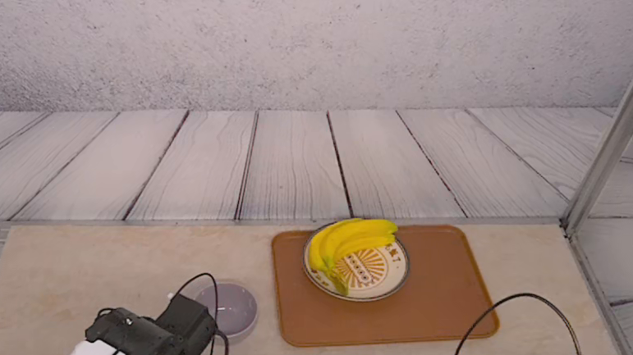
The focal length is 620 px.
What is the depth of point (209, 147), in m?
1.129
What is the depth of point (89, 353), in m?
0.559
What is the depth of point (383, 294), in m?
1.081
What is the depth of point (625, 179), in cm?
112.7
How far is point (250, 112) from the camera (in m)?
1.077
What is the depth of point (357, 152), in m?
1.141
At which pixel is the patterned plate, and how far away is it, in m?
(360, 261), 1.163 m
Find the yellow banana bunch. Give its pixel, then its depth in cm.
(329, 243), 111.7 cm
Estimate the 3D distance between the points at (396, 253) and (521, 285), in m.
0.230
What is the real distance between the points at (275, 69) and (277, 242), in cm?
32.7
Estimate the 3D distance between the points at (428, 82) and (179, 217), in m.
0.537
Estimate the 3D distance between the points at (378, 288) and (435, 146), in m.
0.284
